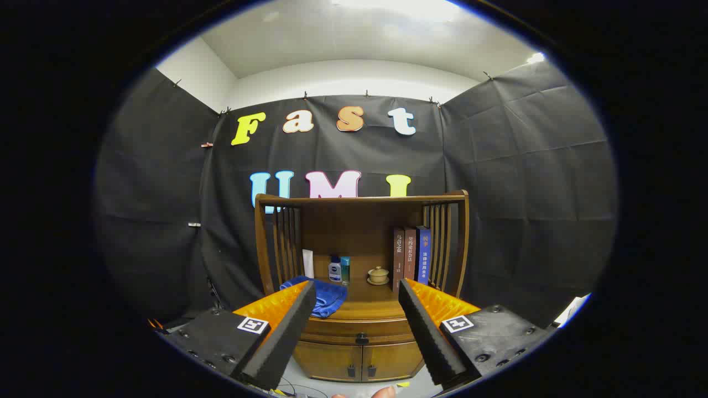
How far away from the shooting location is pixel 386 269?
0.73 m

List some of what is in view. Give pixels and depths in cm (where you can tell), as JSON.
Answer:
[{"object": "ceiling", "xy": [387, 8]}, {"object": "wooden cabinet", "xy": [359, 242], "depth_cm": 74.1}]

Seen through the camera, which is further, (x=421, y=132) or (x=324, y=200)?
(x=421, y=132)

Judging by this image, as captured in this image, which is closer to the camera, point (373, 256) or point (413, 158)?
point (373, 256)

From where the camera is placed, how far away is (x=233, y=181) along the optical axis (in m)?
1.05

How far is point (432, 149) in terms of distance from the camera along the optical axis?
114.5 centimetres

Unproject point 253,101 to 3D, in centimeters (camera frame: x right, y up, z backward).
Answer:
(-95.8, 109.8, -118.2)

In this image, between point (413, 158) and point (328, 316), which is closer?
point (328, 316)

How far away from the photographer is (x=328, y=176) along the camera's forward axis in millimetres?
1072

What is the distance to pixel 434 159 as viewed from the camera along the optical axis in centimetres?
113.1

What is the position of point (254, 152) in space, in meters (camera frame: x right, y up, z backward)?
(-0.742, 0.443, -1.089)

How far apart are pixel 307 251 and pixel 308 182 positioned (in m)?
0.56

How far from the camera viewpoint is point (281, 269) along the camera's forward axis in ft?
1.73

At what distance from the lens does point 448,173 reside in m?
1.11

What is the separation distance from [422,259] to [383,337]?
0.32 metres

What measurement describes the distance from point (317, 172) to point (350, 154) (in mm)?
249

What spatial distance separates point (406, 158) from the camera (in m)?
1.12

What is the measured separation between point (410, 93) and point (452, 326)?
175.8 centimetres
